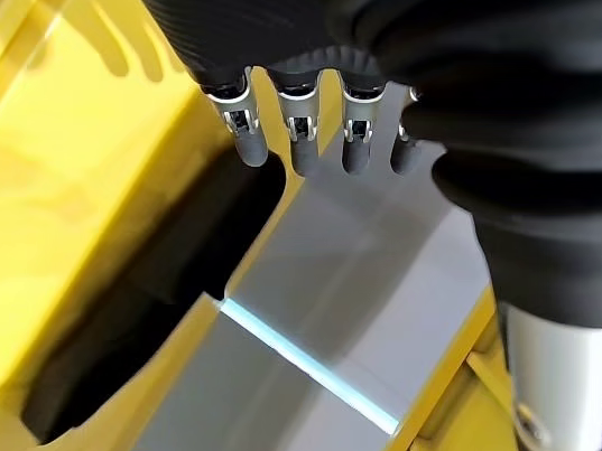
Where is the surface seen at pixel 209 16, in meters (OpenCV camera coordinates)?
(-0.020, -0.047, 0.082)

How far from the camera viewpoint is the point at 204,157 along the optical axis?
0.279m

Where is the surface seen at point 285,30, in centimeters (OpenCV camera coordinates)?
(-0.3, -4.4, 8.1)

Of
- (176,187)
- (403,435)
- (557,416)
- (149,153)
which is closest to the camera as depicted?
(557,416)

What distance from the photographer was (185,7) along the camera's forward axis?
0.264 ft

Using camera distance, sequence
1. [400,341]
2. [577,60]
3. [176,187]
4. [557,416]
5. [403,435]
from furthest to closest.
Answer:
[400,341], [403,435], [176,187], [557,416], [577,60]

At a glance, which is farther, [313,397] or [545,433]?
[313,397]

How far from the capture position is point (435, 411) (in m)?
0.360

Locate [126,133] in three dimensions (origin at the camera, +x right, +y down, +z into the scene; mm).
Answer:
(-95, -50, 201)

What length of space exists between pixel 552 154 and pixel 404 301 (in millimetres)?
663

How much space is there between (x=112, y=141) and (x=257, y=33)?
5.70 inches

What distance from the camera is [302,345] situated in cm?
69.3

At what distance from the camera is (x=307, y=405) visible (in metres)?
0.677

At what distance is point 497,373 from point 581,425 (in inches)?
12.05

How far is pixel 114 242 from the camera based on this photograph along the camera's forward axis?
241 millimetres

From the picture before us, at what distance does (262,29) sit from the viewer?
0.269 feet

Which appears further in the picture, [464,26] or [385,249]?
[385,249]

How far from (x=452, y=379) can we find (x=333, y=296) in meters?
0.348

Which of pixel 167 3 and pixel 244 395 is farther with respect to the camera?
pixel 244 395

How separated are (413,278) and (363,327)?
0.136 m

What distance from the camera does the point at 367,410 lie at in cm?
66.2

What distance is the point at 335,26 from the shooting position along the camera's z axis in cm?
6.5

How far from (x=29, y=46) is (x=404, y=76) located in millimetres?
145
